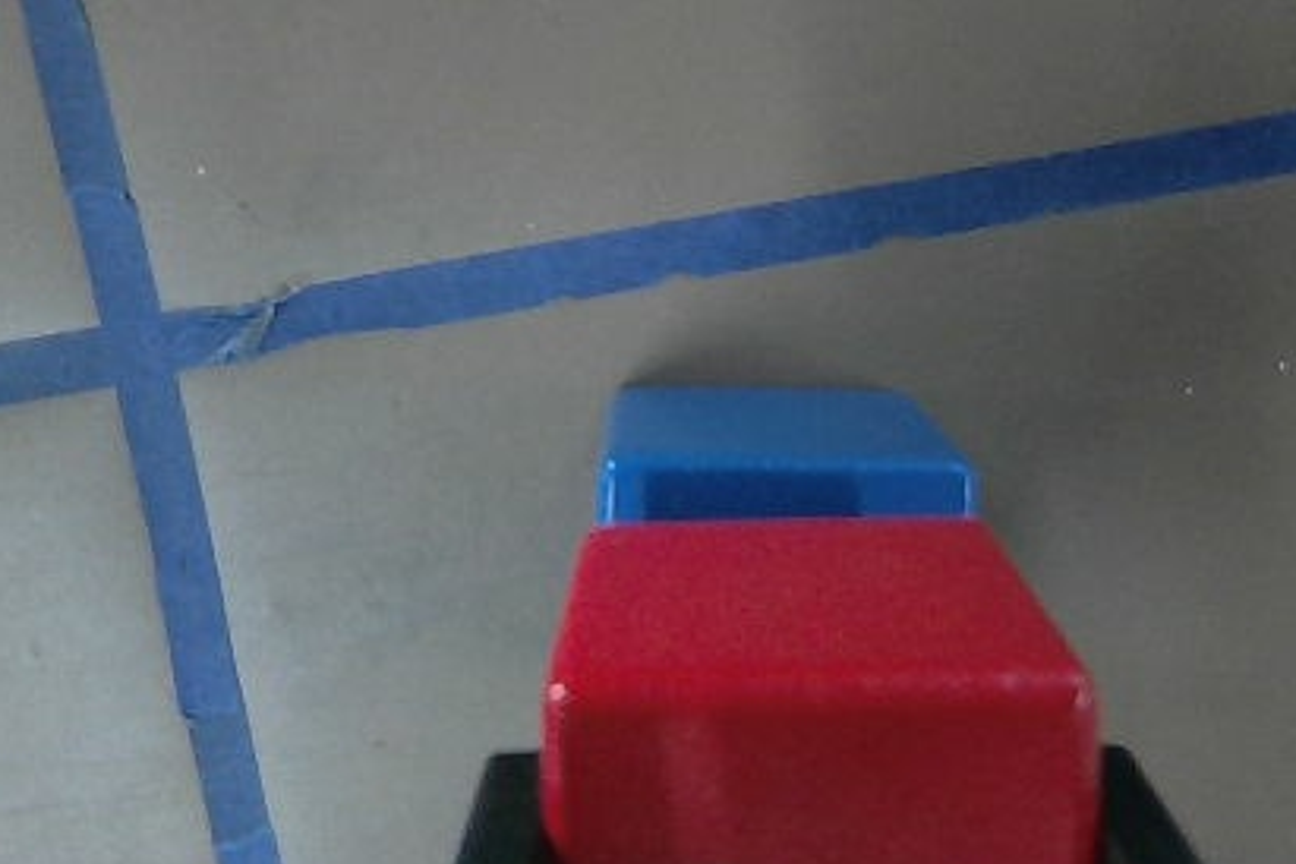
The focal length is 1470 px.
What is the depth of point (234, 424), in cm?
23.7
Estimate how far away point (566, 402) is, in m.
0.24
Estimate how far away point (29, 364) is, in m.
0.23
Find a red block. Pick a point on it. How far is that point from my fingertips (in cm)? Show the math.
Where the fingertips would meet: at (804, 827), depth ~ 16.0 cm
Red block: at (821, 726), depth ~ 13.1 cm
Forward = object depth - fingertip depth = 13.1 - 16.0 = -2.9 cm
Right of the fingertips ~ -0.1 cm
Down from the fingertips ~ -1.9 cm
Total distance = sqrt(forward**2 + right**2 + down**2) = sqrt((-2.9)**2 + (-0.1)**2 + (-1.9)**2) = 3.5 cm
